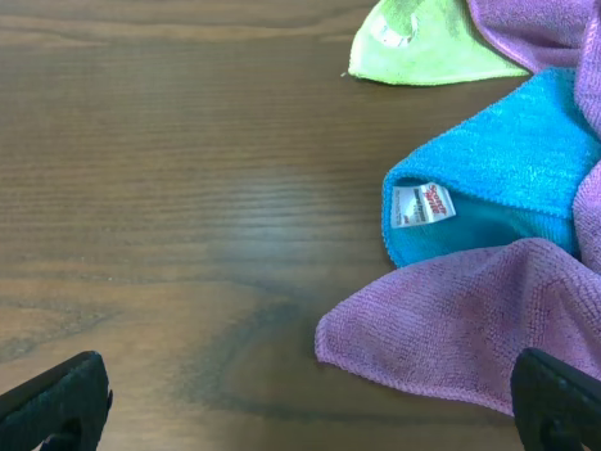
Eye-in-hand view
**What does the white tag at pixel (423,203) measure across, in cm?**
1.9 cm

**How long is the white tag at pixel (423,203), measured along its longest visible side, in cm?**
2.8 cm

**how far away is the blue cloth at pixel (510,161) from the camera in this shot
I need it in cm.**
20.1 cm

